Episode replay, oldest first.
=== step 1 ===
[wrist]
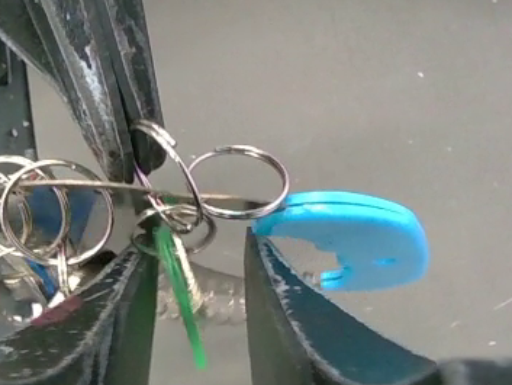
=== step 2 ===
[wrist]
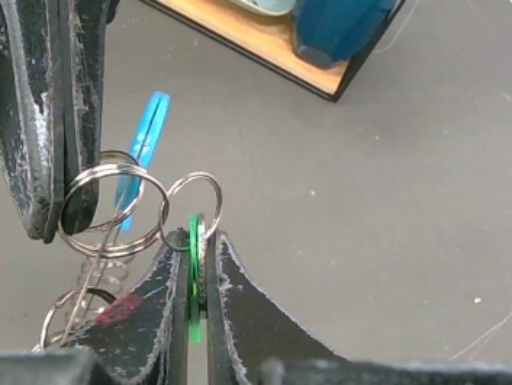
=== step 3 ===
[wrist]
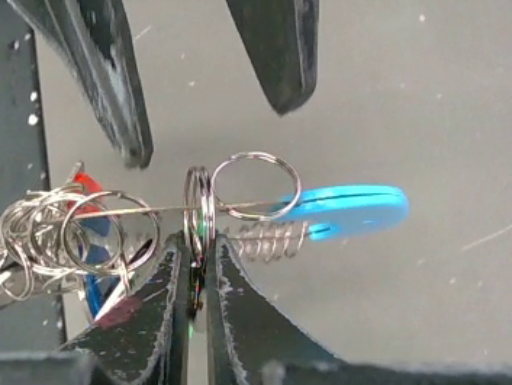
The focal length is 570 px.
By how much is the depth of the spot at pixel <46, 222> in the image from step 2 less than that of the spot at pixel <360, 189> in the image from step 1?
28.2 cm

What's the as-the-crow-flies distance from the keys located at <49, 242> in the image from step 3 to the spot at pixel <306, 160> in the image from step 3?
26.0 cm

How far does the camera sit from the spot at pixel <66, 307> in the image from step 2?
36.2 cm

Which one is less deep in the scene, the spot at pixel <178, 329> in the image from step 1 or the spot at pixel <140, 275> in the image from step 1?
the spot at pixel <140, 275> in the image from step 1

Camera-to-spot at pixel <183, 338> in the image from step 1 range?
33.7 cm

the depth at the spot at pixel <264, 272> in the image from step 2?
42.8 cm

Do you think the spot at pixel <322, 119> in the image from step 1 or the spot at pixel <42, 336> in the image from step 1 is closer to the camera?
the spot at pixel <42, 336> in the image from step 1

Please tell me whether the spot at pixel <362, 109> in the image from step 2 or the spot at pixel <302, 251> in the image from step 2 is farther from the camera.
the spot at pixel <362, 109> in the image from step 2

